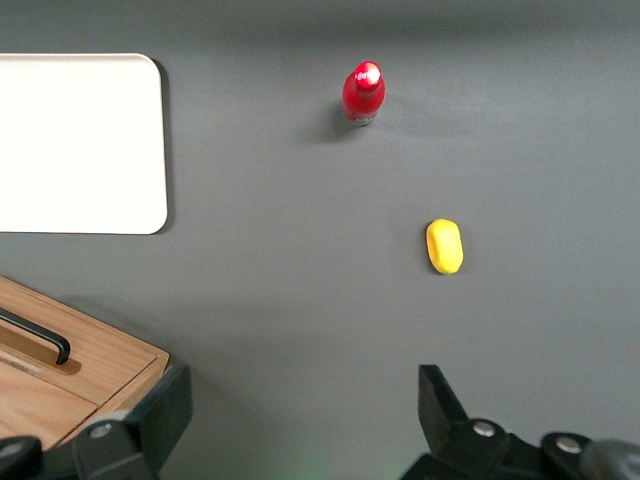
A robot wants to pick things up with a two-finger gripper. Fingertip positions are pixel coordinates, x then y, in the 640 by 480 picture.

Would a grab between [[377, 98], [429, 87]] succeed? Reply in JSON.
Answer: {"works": false, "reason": "finger_hits_object"}

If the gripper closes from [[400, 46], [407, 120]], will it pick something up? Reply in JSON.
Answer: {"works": false, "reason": "misses"}

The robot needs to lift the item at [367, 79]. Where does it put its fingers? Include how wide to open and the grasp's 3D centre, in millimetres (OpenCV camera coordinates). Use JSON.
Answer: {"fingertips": [[336, 107], [397, 73]], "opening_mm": 80, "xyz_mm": [49, -176, 448]}

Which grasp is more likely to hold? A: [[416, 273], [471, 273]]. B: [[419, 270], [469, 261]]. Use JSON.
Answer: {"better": "B", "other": "slips"}

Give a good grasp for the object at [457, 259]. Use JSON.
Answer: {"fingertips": [[420, 247], [463, 242]]}

